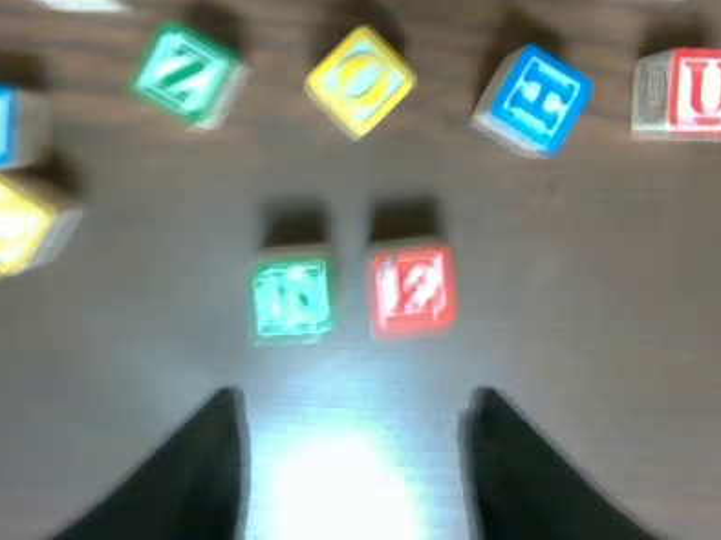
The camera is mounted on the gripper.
According to the wrist camera, the yellow block at x=359, y=81 sits relative to the claw's center line at 0.018 m up.
Reaching the green-faced cube at x=189, y=79 means the fingers travel 0.059 m to the left, 0.019 m up and 0.147 m forward.
For the fingertips to be even with the yellow block at x=359, y=81, the arm must advance 0.150 m.
